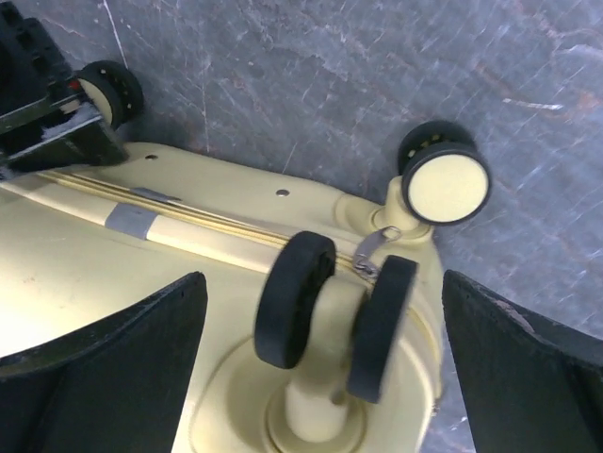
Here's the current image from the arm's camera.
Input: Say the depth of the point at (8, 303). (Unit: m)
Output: 0.212 m.
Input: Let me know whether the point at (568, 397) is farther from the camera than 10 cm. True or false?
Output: False.
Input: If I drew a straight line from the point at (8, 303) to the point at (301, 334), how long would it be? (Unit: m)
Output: 0.161 m.
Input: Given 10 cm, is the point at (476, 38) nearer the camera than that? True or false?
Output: False.
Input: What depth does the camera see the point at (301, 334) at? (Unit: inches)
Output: 5.7 in.
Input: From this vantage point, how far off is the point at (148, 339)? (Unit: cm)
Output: 10.1 cm.
